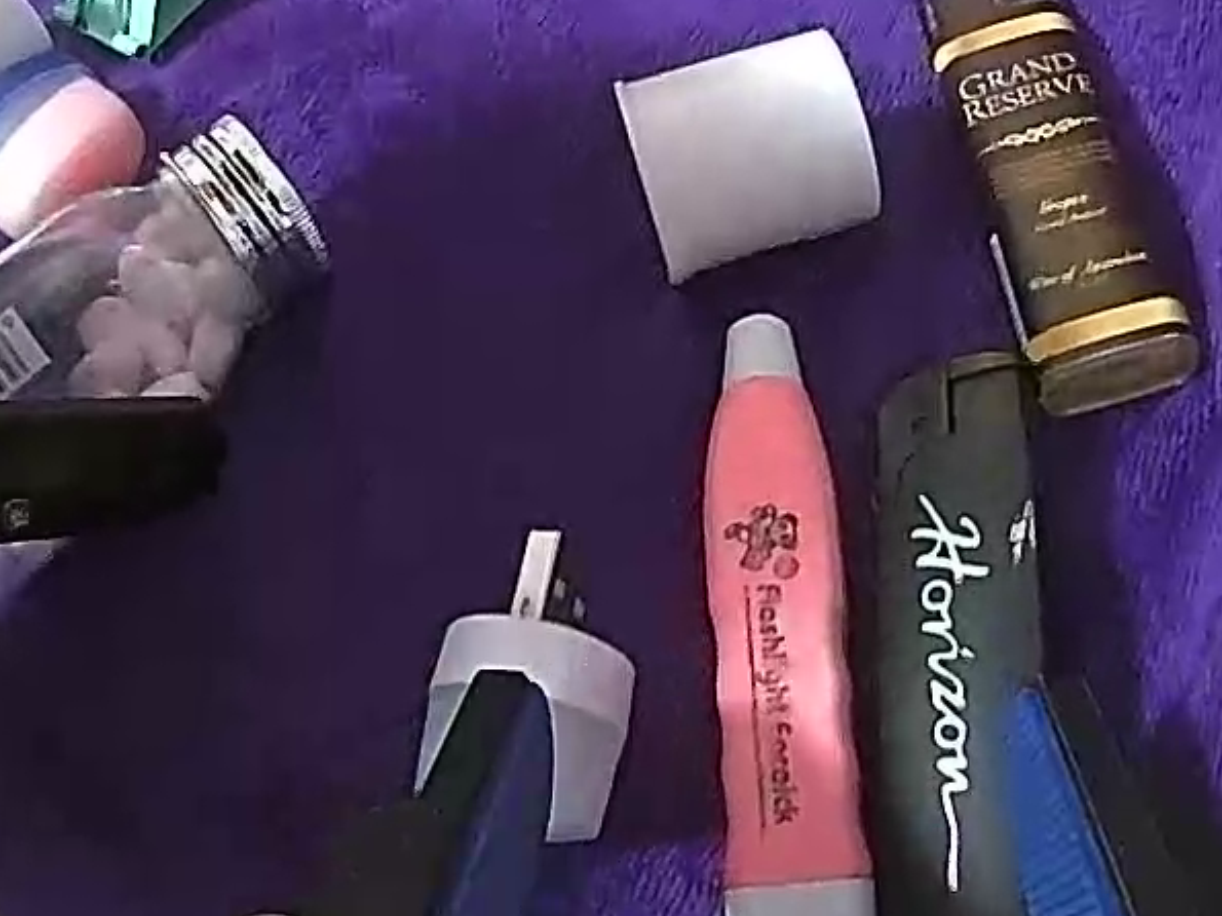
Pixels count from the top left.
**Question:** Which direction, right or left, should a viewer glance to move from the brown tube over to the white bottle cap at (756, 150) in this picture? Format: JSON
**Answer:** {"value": "left"}

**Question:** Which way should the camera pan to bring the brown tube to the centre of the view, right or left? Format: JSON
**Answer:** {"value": "right"}

